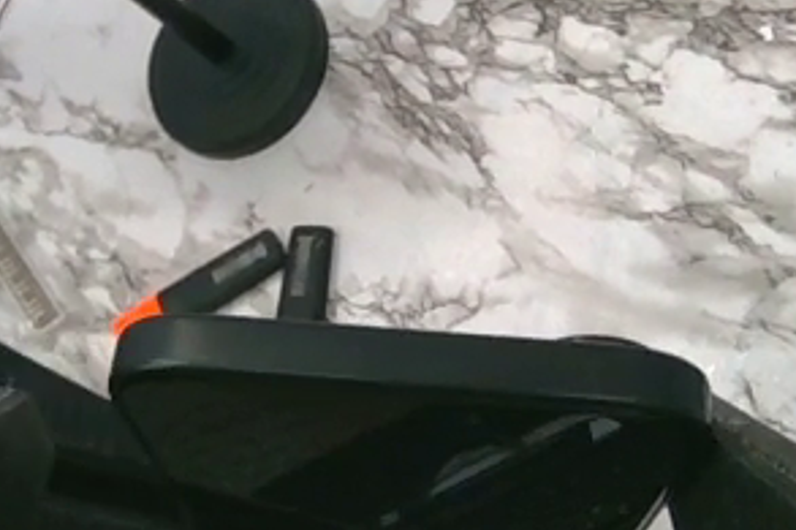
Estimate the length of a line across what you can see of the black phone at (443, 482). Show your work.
Physical size ≈ 7.0 cm
Opposite edges: (156, 463), (663, 497)
Size in pixels = sqrt((663 - 156)^2 + (497 - 463)^2) = 508 px
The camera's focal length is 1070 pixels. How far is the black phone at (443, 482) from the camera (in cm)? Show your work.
Distance from the camera = focal length * physical size / size in pixels = 1070 * 7.0 / 508 = 14.7 cm
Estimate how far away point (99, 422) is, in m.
0.176
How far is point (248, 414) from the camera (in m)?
0.130
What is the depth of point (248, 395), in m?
0.125
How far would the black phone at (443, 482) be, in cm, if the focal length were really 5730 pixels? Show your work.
Distance from the camera = focal length * physical size / size in pixels = 5730 * 7.0 / 508 = 79.0 cm
